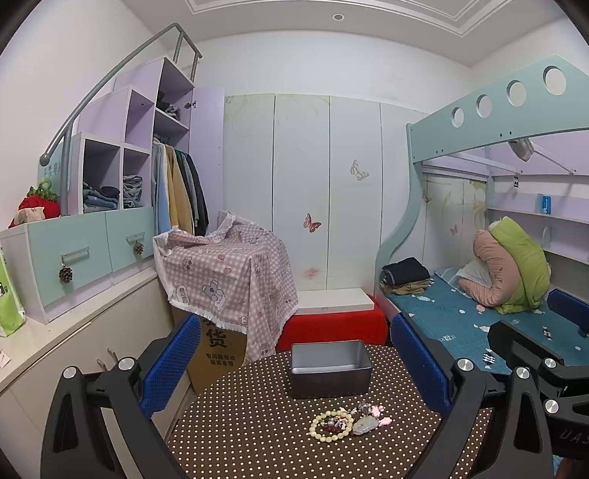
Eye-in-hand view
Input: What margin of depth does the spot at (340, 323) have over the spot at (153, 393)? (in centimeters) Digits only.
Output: 136
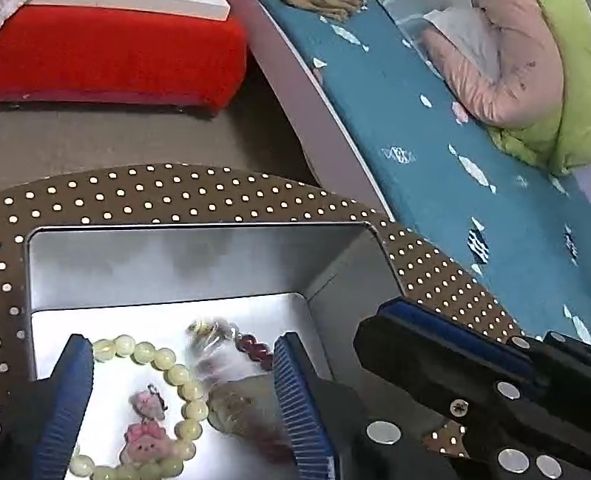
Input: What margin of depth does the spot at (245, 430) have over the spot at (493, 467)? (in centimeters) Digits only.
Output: 11
